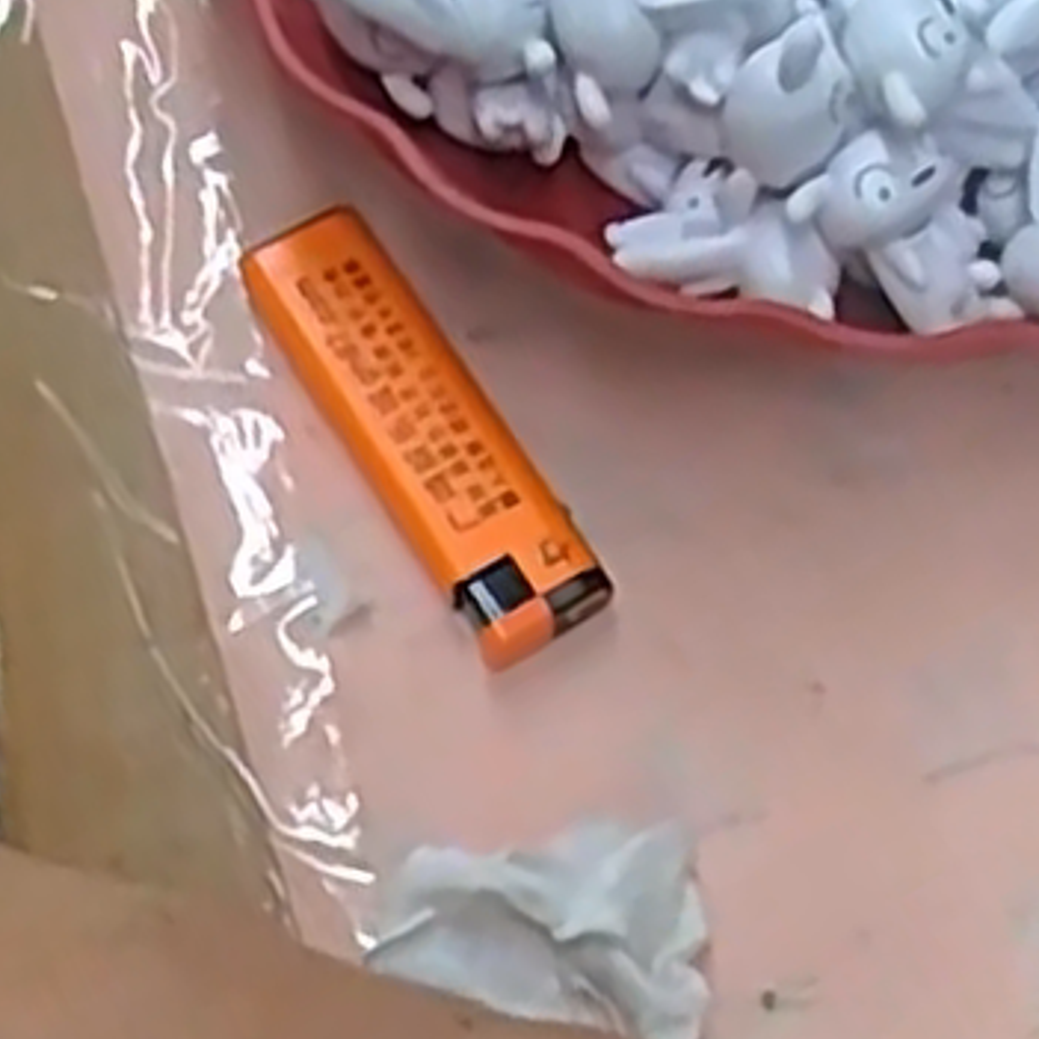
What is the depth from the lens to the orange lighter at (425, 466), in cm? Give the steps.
Edge pixels: (285, 230), (562, 636)
Physical size across the line of sight ≈ 8.0 cm
Size in pixels = √((562 - 285)² + (636 - 230)²) = 491 px
Focal length ≈ 1900 px
Distance = focal length · physical size / size in pixels = 1900 · 8.0 / 491 = 31.0 cm
